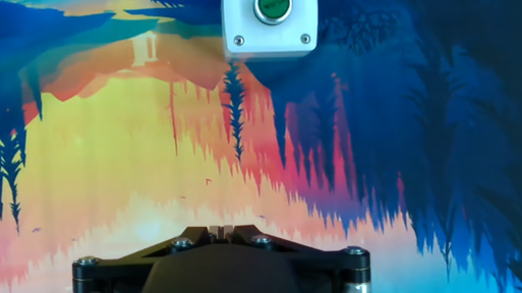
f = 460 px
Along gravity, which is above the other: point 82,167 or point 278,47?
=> Point 278,47
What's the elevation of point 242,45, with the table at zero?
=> Approx. 7.0 cm
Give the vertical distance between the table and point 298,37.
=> Approx. 7.0 cm
